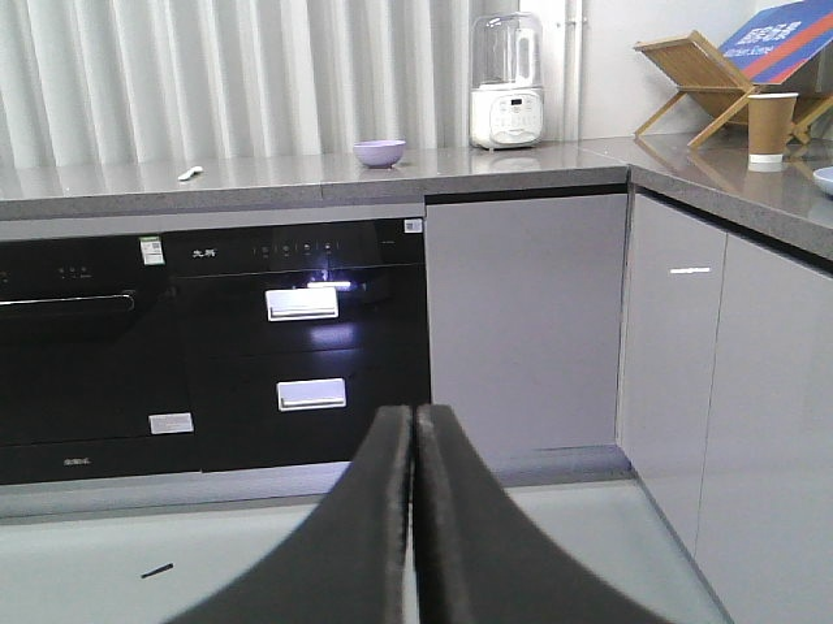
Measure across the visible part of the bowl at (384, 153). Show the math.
Physical size ≈ 11.4 cm
Endpoints: (355, 153), (402, 153)
Size in pixels = 402 - 355 = 47 px
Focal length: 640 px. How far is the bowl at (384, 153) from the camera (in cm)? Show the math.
Depth = focal length · physical size / size in pixels = 640 · 11.4 / 47 = 155.2 cm
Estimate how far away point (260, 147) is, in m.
2.008
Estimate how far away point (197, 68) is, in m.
1.949
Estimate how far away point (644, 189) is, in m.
1.394
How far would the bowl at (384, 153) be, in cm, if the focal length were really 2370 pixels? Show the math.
Depth = focal length · physical size / size in pixels = 2370 · 11.4 / 47 = 574.9 cm
